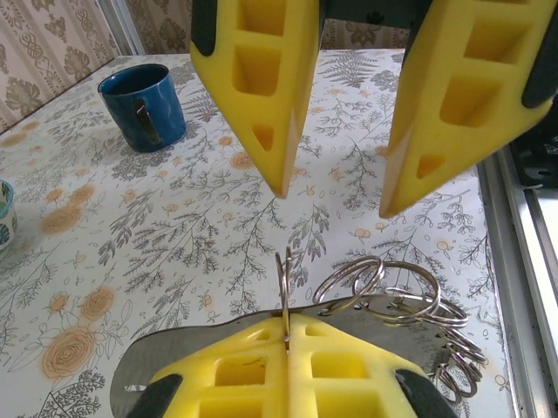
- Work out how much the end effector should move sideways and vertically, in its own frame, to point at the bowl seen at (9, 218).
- You'd move 265 millimeters left and 77 millimeters down.
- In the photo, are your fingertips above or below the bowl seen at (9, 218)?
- The fingertips appear below the bowl seen at (9, 218) in the photo.
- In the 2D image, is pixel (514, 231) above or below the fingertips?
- In the 2D image, pixel (514, 231) is above the fingertips.
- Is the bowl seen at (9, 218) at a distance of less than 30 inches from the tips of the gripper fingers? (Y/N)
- Y
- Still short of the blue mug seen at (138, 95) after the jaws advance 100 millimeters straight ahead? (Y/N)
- Y
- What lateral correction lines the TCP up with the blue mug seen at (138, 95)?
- It's 169 millimeters left.
